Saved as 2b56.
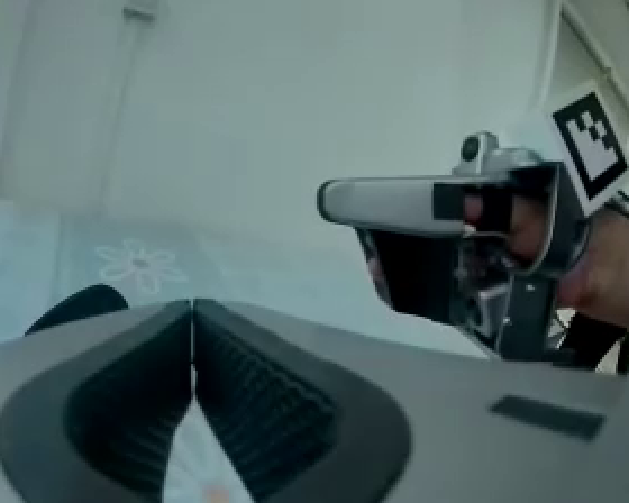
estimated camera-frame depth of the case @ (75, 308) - 31.3cm
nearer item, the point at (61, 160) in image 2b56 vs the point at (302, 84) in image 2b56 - the point at (61, 160) in image 2b56
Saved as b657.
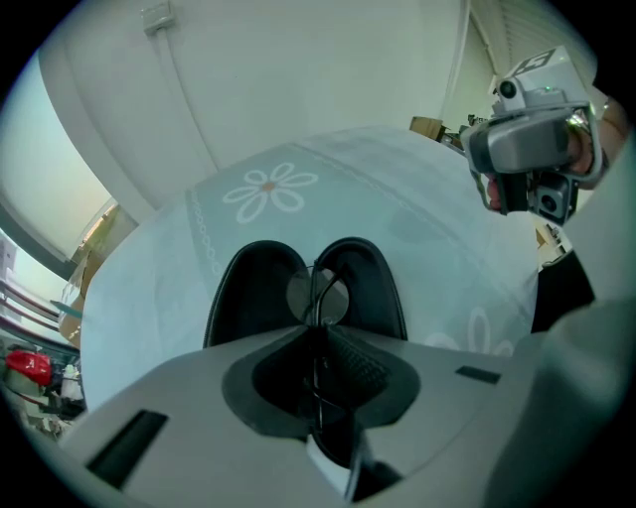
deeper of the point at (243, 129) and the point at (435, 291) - the point at (243, 129)
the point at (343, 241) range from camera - 13.4cm
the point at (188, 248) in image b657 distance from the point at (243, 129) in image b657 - 49.2cm
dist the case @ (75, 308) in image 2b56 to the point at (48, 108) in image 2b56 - 63.3cm
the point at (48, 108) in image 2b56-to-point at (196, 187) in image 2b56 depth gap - 30.9cm
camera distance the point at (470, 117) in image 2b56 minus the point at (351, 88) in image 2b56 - 36.9cm
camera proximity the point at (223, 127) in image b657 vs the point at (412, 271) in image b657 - the point at (412, 271) in image b657
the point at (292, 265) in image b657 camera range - 14.0cm
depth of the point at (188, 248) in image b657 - 17.2cm
